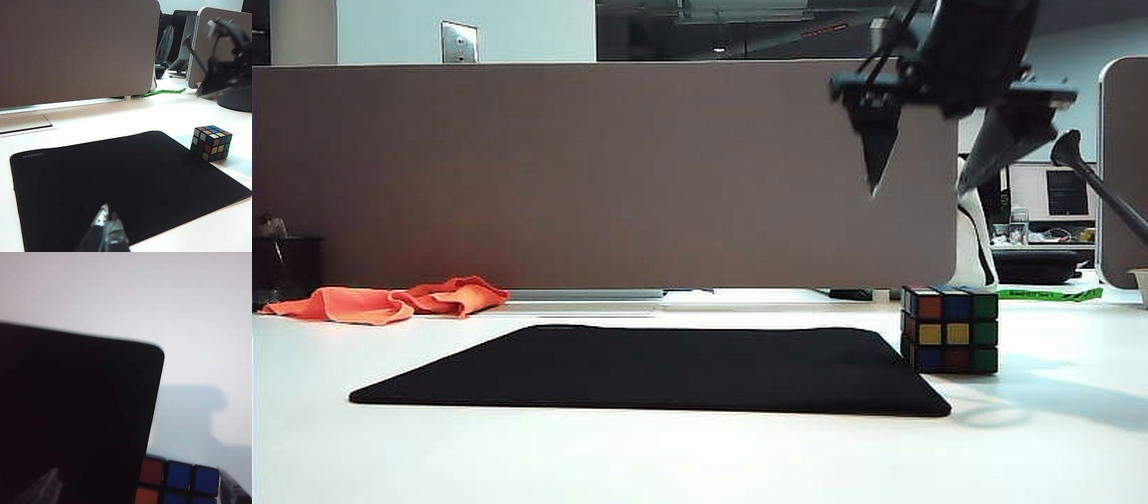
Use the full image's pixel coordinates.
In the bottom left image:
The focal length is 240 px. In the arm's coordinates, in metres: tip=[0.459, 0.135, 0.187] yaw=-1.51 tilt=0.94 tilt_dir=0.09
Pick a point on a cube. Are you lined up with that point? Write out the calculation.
Cube: pixel (177, 480)
Where the gripper would land if lowered straight down: (153, 473)
Error right in the picture ≈ 0.018 m
Error up in the picture ≈ -0.004 m
Picture right, in the arm's axes = (cos(yaw), sin(yaw)) = (cos(-1.51), sin(-1.51)) = (0.061, -0.998)
Picture up, in the arm's axes = (-sin(yaw), cos(yaw)) = (0.998, 0.061)
Move = error right · picture right + error up · picture up = 0.018 · (0.061, -0.998) + (-0.004) · (0.998, 0.061) = (-0.003, -0.018) m
Target = tip + move = (0.459, 0.135) + (-0.003, -0.018) = (0.456, 0.117) m
Distance to move = √((-0.003)² + (-0.018)²) = 0.018 m
Lined up (within 0.02 m)? 0.018 < 0.02, so yes
